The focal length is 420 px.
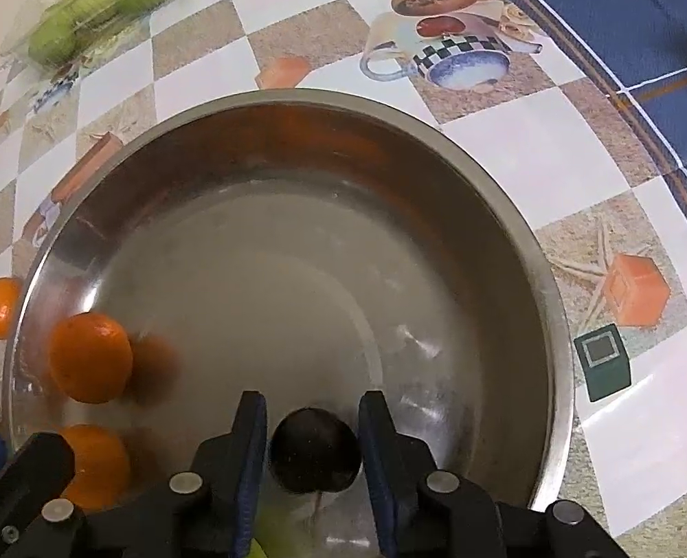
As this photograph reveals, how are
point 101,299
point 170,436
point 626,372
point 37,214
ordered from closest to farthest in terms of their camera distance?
point 626,372 < point 170,436 < point 101,299 < point 37,214

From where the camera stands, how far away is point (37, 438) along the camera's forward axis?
93 mm

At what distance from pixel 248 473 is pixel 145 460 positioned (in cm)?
10.9

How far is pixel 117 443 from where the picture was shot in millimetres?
150

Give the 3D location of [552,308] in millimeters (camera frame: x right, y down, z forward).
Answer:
(61, 8, 112)

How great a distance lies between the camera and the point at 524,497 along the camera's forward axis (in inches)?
4.01

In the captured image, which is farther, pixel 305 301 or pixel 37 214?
pixel 37 214

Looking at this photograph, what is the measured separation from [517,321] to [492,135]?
8.9cm

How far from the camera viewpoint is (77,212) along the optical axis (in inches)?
6.71

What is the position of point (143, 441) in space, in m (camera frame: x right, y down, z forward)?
(-0.088, 0.072, 0.161)

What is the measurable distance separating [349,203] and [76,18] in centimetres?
28.1

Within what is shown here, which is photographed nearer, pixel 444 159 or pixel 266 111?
pixel 444 159

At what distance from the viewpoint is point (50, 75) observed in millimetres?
282

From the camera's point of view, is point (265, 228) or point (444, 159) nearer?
point (444, 159)

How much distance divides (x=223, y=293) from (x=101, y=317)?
5.5 centimetres

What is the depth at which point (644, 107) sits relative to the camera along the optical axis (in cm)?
15.8

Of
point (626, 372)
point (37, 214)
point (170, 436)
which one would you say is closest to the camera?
point (626, 372)

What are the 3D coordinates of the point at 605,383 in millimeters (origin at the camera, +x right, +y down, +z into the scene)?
(97, 37, 130)

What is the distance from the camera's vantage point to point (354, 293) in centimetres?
16.2

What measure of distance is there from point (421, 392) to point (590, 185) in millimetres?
111

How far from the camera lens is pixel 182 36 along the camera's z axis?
24.2 cm

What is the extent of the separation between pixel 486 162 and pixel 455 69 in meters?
0.057

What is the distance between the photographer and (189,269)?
0.592 ft
